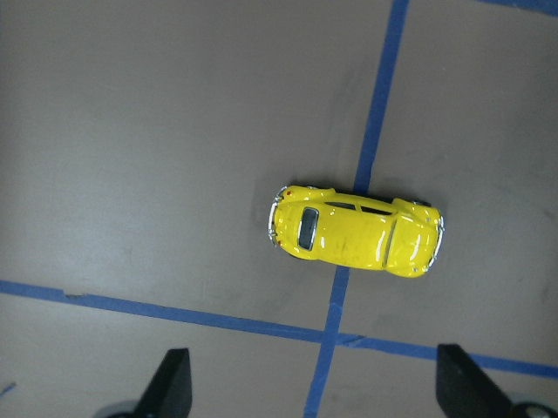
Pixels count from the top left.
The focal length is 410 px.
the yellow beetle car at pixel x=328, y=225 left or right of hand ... Right
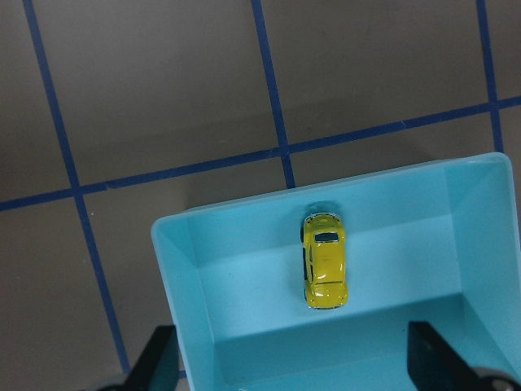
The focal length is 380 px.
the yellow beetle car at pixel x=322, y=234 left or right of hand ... Right
